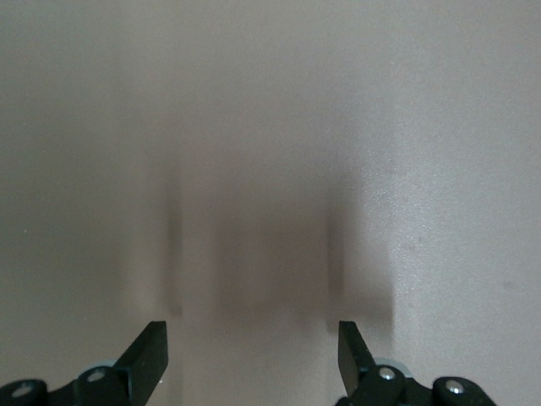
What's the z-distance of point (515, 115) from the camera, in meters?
0.148 m
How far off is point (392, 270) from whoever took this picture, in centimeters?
15.9 cm
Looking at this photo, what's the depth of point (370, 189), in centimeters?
16.0 cm
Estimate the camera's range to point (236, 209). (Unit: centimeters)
17.2 cm
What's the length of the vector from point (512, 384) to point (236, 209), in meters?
0.154 m
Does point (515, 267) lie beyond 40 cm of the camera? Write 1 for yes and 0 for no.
0
